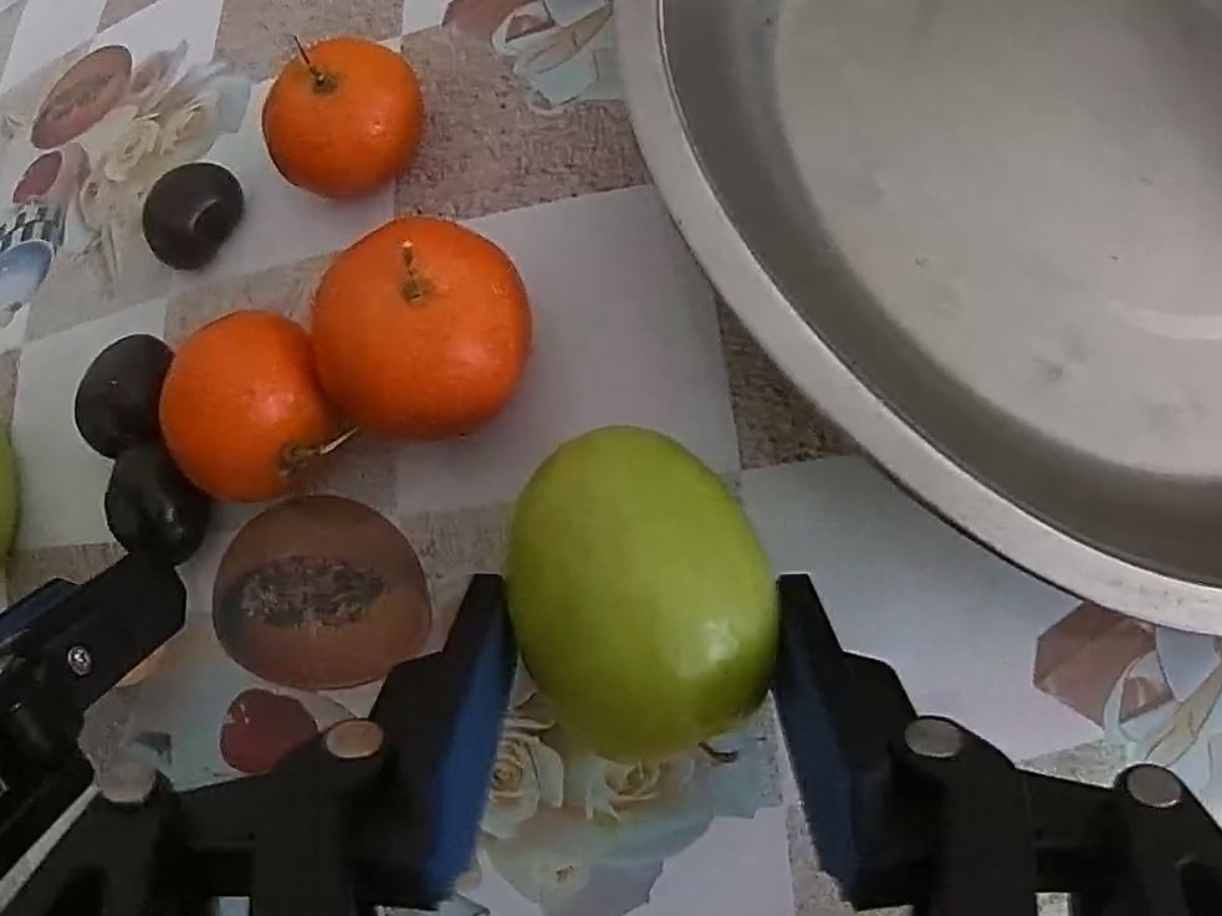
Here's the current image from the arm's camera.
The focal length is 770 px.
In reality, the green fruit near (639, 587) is 4cm wide.
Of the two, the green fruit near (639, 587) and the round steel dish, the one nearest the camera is the green fruit.
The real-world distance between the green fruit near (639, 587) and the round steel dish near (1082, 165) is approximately 13cm.
